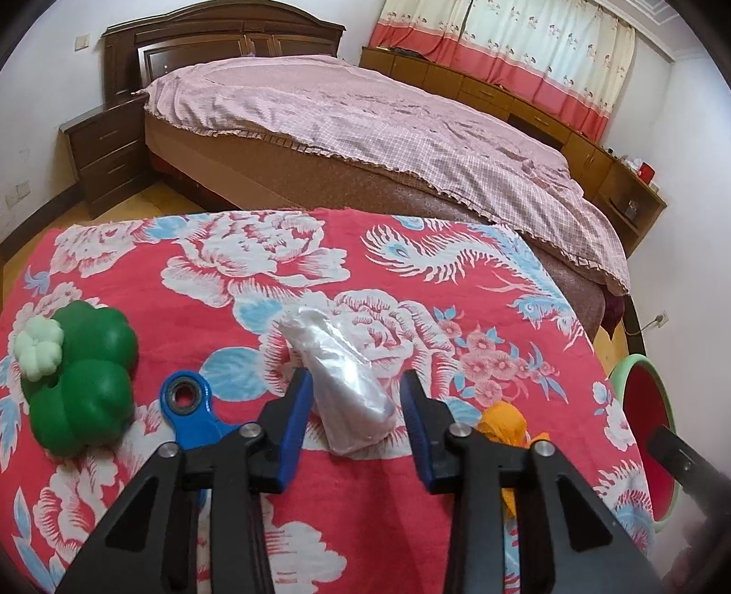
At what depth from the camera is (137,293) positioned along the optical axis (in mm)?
148

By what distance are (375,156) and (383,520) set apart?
64.3 cm

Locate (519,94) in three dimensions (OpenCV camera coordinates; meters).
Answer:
(1.548, -2.025, 2.013)

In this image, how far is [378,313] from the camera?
0.183m

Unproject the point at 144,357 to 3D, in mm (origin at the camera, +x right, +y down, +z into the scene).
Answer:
(-124, 33, 123)

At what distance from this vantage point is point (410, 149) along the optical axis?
0.594m

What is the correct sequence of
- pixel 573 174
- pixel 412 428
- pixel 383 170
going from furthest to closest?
pixel 573 174
pixel 383 170
pixel 412 428

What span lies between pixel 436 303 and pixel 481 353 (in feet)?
0.157

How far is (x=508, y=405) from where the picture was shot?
0.429 feet

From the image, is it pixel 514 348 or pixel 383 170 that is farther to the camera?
pixel 383 170

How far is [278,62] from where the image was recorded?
1.220 meters

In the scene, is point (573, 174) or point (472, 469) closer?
point (472, 469)

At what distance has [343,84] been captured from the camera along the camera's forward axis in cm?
116.6

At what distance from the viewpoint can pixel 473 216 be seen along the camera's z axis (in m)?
0.544

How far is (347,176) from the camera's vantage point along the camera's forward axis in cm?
60.4

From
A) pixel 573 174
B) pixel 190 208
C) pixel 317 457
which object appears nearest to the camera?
pixel 317 457

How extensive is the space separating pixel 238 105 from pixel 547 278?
95.6 centimetres

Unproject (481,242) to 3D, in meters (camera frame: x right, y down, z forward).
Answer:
(0.119, -0.056, 0.273)

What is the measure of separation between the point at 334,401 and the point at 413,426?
4.0 cm

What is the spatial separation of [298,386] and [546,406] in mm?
169

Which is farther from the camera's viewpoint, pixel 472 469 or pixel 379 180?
pixel 379 180

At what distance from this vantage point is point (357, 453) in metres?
0.123

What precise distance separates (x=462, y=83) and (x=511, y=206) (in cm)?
248.9
